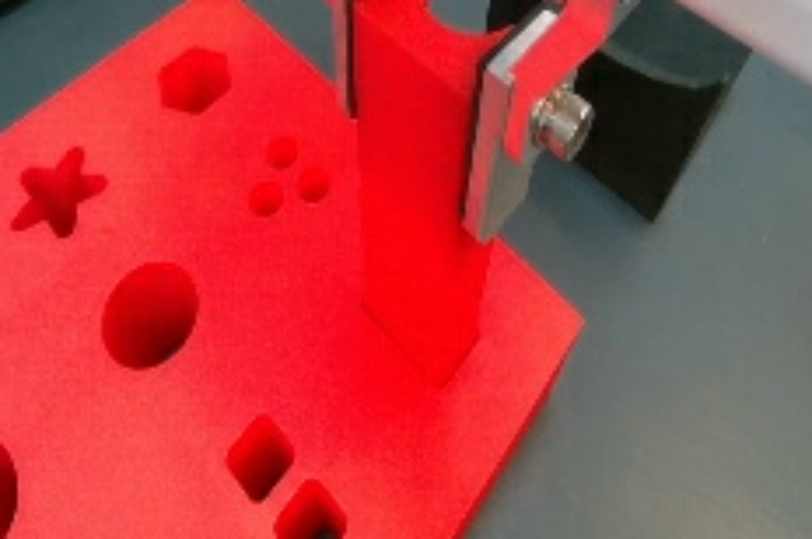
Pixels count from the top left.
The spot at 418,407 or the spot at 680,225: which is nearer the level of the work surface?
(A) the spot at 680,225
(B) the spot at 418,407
(A) the spot at 680,225
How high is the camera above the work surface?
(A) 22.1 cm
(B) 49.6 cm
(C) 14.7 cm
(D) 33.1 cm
(A) 22.1 cm
